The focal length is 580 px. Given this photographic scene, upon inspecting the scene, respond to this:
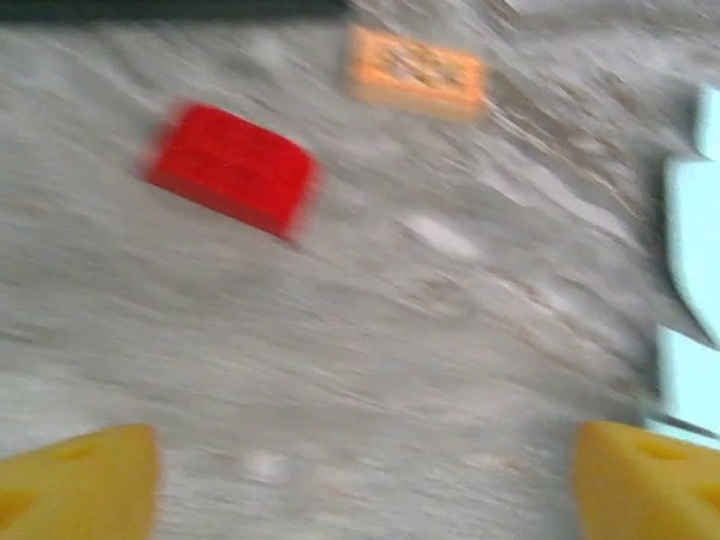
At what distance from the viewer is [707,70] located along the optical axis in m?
0.32

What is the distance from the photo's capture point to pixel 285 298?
0.729ft

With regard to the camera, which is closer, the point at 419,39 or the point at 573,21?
the point at 419,39

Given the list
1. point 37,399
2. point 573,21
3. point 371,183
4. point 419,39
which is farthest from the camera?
point 573,21

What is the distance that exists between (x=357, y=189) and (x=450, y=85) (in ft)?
0.21

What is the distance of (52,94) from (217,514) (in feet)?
0.55

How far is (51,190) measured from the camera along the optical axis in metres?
0.21

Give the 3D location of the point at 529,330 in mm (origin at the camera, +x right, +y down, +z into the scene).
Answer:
(70, 25, 244)

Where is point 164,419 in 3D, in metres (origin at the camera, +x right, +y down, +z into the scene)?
(-0.067, 0.050, 0.199)

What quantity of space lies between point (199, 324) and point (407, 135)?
12.1 cm

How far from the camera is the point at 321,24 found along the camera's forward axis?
0.26m

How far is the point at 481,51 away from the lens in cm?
28.3

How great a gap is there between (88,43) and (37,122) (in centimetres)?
4.1

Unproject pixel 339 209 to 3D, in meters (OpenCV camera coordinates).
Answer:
(-0.009, -0.025, 0.239)

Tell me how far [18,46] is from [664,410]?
303mm

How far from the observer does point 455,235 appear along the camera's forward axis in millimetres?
249

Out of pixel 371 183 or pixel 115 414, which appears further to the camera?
pixel 371 183

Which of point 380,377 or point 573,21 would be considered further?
point 573,21

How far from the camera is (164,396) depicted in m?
0.20

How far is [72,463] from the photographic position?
7.7 cm

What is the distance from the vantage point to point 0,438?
185mm

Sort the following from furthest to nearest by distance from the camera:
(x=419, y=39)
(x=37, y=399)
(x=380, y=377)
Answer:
1. (x=419, y=39)
2. (x=380, y=377)
3. (x=37, y=399)

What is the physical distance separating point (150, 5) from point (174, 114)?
4.9cm
